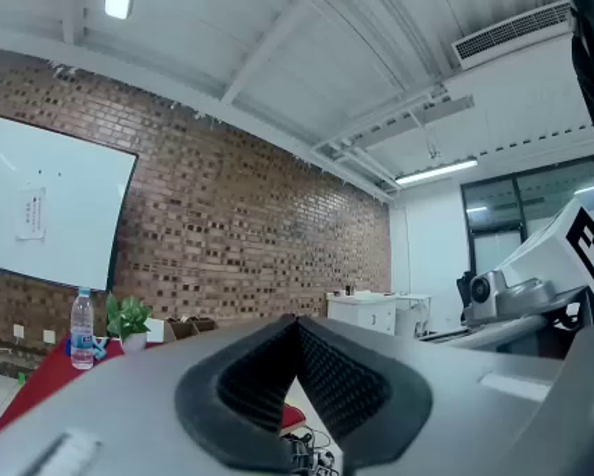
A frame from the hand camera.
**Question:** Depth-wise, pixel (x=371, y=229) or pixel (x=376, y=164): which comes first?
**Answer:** pixel (x=376, y=164)

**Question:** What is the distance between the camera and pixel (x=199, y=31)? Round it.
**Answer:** 1.2 m

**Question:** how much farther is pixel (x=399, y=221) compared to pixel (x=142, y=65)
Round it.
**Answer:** 2.5 m

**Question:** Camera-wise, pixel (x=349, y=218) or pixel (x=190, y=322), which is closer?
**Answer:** pixel (x=190, y=322)

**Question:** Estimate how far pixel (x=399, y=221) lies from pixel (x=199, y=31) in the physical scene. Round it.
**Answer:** 4.2 m

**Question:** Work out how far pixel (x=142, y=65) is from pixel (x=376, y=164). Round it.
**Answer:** 3.1 m

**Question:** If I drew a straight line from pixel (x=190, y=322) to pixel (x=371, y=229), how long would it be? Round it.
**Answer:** 3.3 m

